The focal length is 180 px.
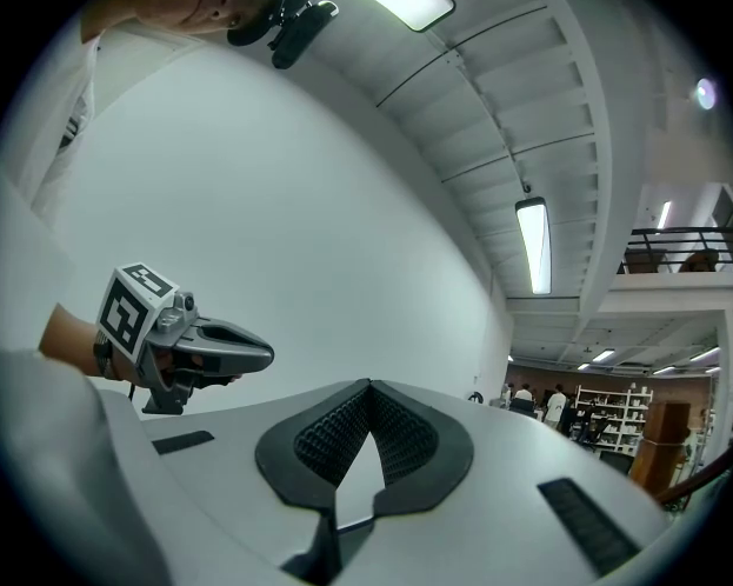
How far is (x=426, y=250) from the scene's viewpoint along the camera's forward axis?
992 mm

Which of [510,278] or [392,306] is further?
[510,278]

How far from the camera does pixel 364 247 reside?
718mm

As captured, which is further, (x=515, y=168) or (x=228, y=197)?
(x=515, y=168)

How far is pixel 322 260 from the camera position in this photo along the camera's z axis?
23.93 inches

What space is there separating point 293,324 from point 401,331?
0.518 m

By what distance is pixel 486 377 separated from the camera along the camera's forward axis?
1.843m

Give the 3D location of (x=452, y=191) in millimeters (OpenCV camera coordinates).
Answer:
(703, -839, 1258)

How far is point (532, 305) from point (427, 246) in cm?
247.4

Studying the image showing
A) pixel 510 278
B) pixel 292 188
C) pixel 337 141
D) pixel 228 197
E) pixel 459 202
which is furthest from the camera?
pixel 510 278

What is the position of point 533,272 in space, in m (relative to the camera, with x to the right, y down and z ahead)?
(1.443, -0.179, 1.189)

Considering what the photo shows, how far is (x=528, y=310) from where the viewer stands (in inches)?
84.21

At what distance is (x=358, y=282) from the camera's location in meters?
0.699

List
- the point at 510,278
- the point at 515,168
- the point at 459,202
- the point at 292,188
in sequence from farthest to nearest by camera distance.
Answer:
the point at 510,278, the point at 459,202, the point at 515,168, the point at 292,188

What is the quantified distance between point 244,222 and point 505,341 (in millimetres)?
3518

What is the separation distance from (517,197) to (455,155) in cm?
58.5

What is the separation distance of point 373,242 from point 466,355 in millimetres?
1296

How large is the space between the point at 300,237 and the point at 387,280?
41.6 centimetres

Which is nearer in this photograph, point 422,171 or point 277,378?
point 277,378

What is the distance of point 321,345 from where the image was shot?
601 millimetres

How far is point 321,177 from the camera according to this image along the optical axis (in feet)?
1.957

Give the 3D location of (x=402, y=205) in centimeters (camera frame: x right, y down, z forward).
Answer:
(19.2, -46.5, 87.4)

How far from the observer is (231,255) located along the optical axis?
43.1 centimetres
